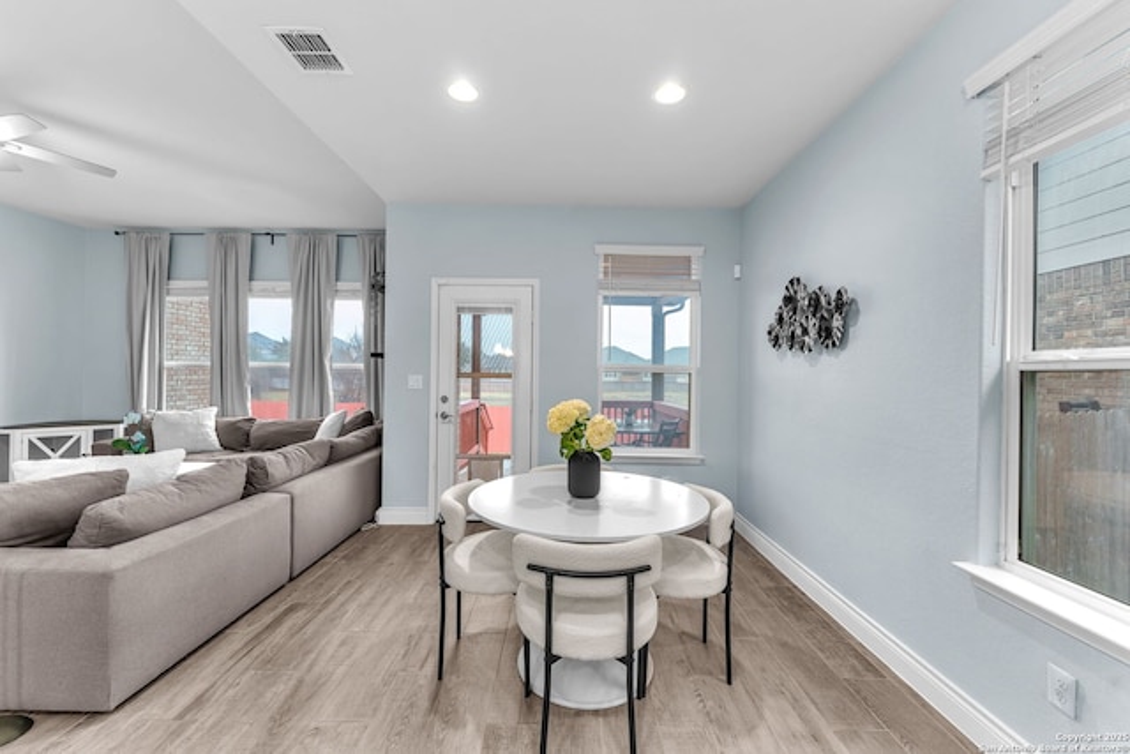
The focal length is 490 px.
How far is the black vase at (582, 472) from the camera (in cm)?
216.0
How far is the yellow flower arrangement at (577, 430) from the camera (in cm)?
215.4
